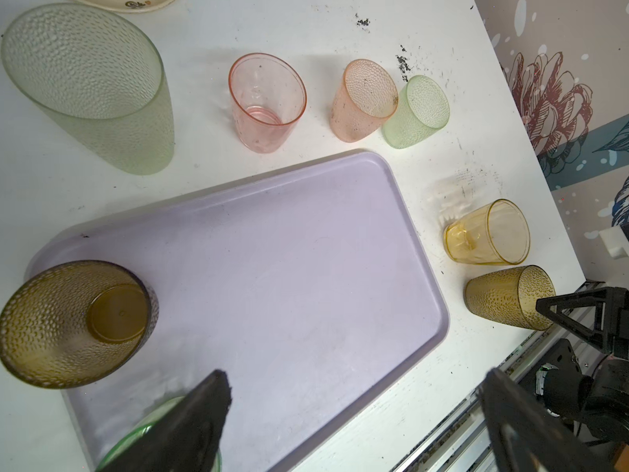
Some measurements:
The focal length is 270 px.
(1) How far does the hand have to reach forward to get level with the lavender tray at 289,261? Tell me briefly.
Solution: About 19.8 cm, forward only.
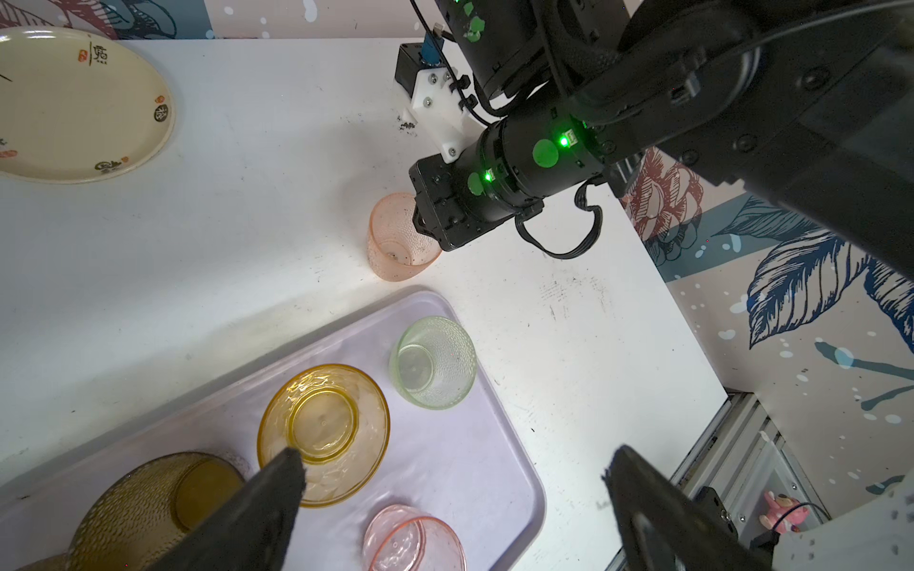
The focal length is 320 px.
(2) How far does the hand have to reach forward to get level with the cream plate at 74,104? Tell me briefly.
Solution: About 26.6 cm, forward only.
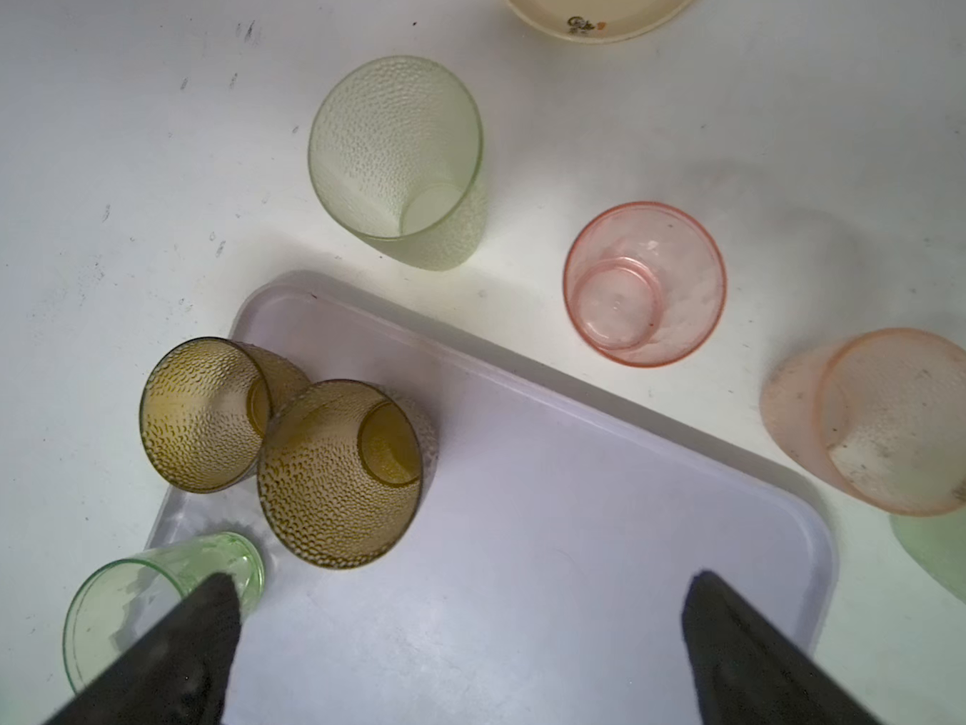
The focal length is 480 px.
(3) How far does the hand have to reach forward to get level with the tray at 595,495? Tell me briefly.
Solution: About 15.4 cm, forward only.
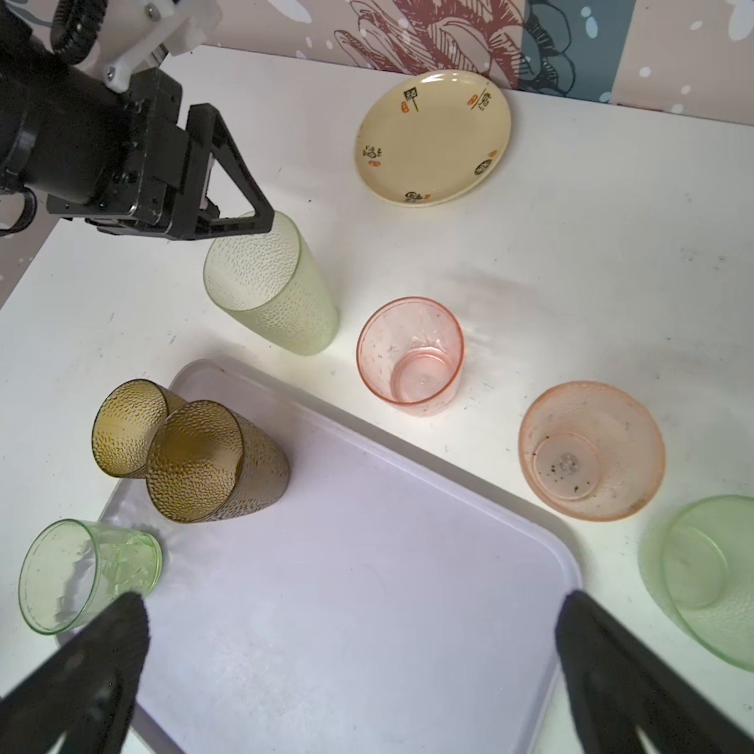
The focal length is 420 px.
(4) How far does the hand have to reach forward to get level with the tray at 339,652? Tell me briefly.
Solution: About 13.2 cm, forward only.
